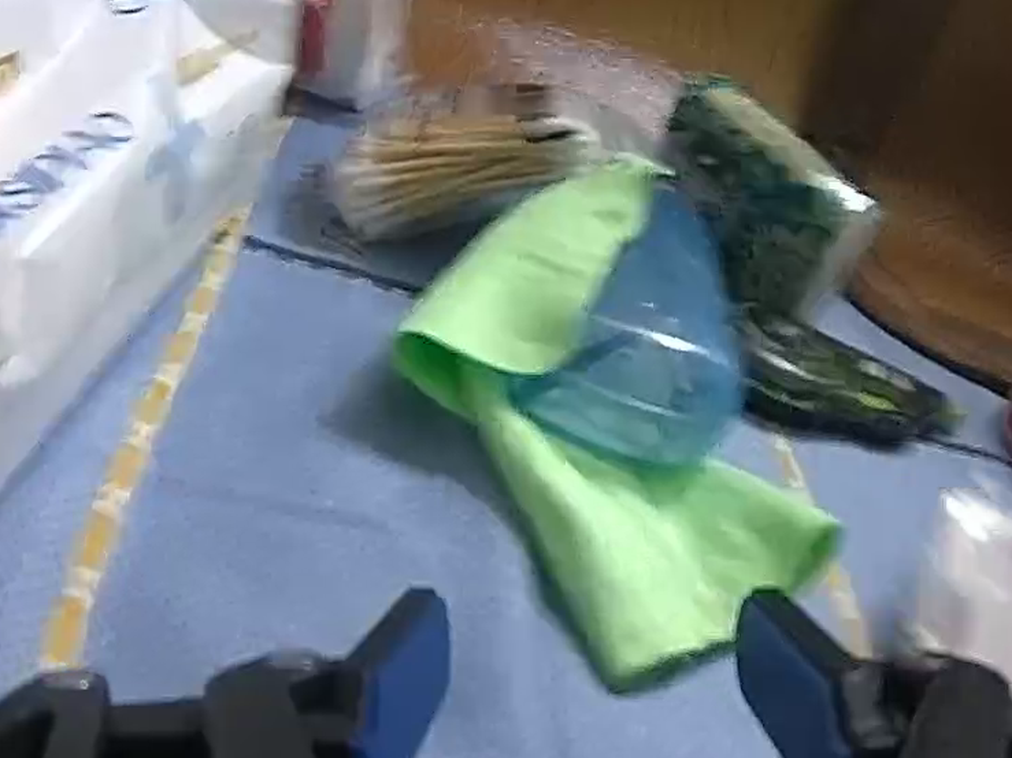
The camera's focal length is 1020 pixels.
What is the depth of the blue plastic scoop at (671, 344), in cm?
22.9
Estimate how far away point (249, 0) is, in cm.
22.1
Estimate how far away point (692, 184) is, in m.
0.32
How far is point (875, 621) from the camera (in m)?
0.21
